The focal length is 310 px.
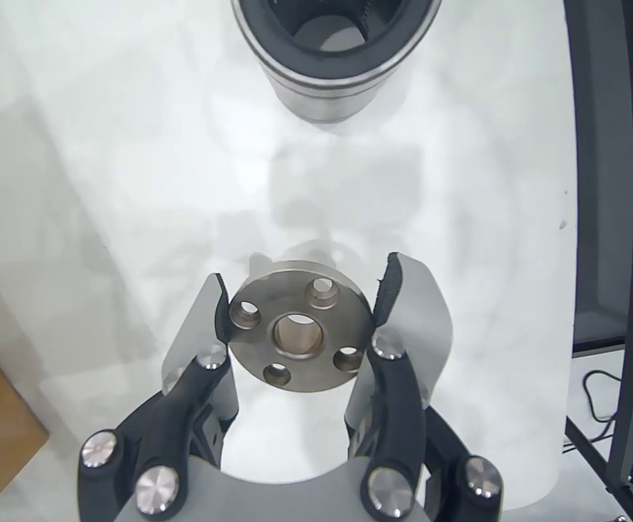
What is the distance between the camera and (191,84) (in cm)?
14.0

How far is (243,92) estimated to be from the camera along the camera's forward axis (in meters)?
0.14

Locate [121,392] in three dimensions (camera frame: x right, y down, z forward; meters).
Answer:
(-0.135, 0.091, 0.194)

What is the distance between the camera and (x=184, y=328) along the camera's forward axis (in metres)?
0.10

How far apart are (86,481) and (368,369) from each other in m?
0.07

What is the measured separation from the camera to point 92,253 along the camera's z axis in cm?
16.5

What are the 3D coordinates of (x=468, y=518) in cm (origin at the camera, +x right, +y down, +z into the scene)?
(3.2, 5.4, 6.1)

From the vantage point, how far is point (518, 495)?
0.702ft

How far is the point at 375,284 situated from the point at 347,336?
2.46 inches

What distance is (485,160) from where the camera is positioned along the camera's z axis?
14.7 cm

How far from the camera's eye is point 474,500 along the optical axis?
6.3 centimetres

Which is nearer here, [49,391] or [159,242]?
[159,242]

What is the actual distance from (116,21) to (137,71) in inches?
0.92

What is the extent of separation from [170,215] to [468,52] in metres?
0.16

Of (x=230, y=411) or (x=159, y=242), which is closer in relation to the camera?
(x=230, y=411)

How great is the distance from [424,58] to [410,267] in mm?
95

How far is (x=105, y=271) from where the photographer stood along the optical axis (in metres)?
0.17

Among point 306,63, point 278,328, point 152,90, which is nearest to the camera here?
point 306,63

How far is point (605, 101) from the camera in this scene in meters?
0.66

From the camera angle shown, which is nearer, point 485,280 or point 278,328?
point 278,328

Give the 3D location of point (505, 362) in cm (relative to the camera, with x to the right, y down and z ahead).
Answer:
(10.8, 5.9, 17.9)

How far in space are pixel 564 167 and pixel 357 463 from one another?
16.2 centimetres

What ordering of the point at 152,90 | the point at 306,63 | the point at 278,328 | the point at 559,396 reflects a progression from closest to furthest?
the point at 306,63, the point at 278,328, the point at 152,90, the point at 559,396
